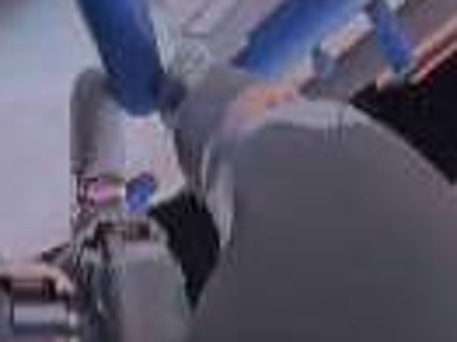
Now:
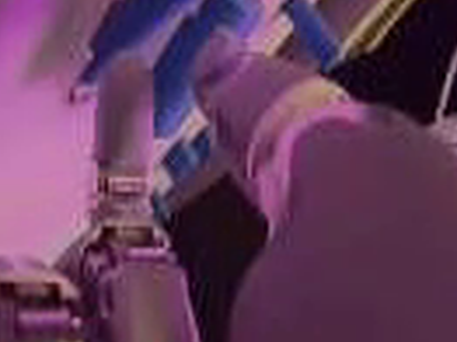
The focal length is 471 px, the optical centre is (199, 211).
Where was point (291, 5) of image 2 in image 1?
[373, 7]
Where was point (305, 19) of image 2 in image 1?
[385, 23]
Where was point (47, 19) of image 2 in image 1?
out of view
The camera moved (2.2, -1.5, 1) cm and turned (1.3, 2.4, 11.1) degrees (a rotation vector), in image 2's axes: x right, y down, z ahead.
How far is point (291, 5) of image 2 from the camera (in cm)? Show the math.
Match in image 1: (373, 7)
Lens distortion: too large to triangulate
Depth by eye ≈ 26.7 cm
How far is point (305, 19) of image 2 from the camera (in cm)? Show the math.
Match in image 1: (385, 23)
Lens distortion: too large to triangulate
Depth by eye ≈ 26.5 cm
